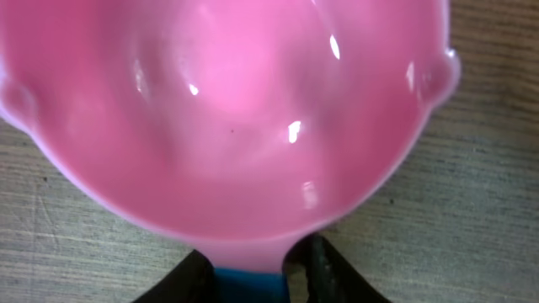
[INFO] the pink scoop @ (227, 114) distance to camera: 83 mm
[INFO] L/R offset to the pink scoop @ (227, 114): left by 12 mm
